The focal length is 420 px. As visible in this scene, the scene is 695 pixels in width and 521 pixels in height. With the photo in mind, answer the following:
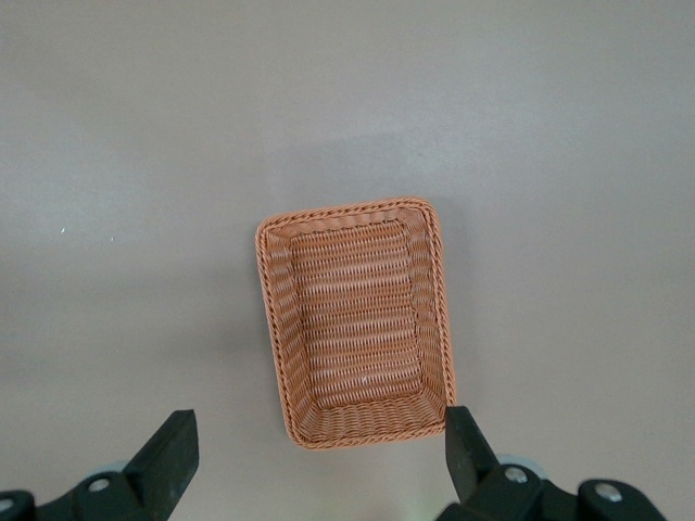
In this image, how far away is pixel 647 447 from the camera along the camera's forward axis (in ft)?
2.053

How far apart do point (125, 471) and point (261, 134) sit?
1.688 feet

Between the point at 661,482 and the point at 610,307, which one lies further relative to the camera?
the point at 661,482

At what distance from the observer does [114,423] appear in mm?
635

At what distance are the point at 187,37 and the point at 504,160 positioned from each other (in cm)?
45.4

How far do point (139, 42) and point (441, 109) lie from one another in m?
0.413

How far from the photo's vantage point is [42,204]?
0.589 metres

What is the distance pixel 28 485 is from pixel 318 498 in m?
0.453

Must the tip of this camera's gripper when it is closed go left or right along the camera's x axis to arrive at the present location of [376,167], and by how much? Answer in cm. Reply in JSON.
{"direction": "right", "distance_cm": 4.6}

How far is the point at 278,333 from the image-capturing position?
55.1cm

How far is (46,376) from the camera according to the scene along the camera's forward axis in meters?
0.626

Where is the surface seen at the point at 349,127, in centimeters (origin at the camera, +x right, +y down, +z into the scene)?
(-0.1, -18.2, 56.6)

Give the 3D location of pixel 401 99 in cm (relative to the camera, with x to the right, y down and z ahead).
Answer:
(6.8, -21.7, 55.9)

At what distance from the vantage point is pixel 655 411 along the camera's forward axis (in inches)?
24.31

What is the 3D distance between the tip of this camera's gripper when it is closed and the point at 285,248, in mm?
434

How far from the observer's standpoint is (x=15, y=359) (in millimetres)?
623

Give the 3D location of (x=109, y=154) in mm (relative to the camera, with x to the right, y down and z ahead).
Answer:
(-334, -149, 577)

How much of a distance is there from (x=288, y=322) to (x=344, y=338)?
86mm

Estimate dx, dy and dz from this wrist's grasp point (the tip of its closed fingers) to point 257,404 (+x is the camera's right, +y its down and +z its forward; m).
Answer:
(-0.127, 0.153, 0.462)

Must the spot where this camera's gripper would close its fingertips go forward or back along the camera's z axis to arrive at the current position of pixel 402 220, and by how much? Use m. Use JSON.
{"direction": "forward", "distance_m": 0.410}

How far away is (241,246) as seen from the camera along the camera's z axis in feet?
1.942

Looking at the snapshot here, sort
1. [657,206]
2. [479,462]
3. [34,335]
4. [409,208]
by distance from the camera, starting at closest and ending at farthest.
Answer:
[479,462]
[409,208]
[657,206]
[34,335]

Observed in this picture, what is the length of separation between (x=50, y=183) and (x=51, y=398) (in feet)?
1.058

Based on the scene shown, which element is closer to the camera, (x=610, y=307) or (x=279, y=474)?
(x=610, y=307)

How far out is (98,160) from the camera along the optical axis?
0.579 meters

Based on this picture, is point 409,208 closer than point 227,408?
Yes

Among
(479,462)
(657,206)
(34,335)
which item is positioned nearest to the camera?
(479,462)
